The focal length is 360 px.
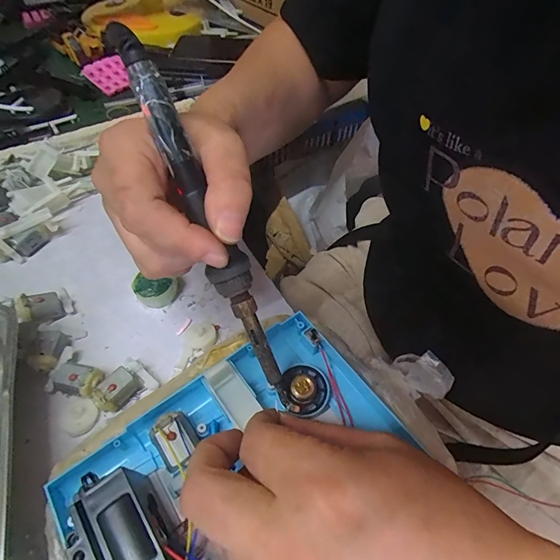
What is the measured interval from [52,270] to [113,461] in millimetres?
189

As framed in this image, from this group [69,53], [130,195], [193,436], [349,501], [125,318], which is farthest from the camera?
[69,53]

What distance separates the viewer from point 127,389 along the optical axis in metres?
0.242

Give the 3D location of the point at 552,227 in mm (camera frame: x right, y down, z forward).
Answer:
(116, -22, 155)

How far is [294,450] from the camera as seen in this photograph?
13.8cm

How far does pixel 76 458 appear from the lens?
0.192 metres

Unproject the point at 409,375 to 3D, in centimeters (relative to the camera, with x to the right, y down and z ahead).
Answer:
(8.3, 6.1, 23.4)

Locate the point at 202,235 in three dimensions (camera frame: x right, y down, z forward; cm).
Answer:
(-3.5, -2.0, 16.5)

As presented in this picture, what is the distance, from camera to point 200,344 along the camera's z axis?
0.268 metres

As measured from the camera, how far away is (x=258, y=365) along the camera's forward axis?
225 mm

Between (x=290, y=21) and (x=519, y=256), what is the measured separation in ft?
0.943

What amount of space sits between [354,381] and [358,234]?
0.734ft

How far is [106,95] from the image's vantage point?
0.471 metres

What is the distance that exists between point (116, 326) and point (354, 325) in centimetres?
20.3

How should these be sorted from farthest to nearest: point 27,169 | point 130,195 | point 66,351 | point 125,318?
point 27,169, point 125,318, point 66,351, point 130,195

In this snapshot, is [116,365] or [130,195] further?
[116,365]

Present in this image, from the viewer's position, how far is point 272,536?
12.1 cm

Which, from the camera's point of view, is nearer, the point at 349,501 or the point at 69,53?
the point at 349,501

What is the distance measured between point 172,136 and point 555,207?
0.168 metres

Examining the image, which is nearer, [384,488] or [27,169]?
[384,488]

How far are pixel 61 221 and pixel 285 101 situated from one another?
0.234 meters

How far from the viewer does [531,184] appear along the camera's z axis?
15.1 centimetres

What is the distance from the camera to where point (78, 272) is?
1.020 ft
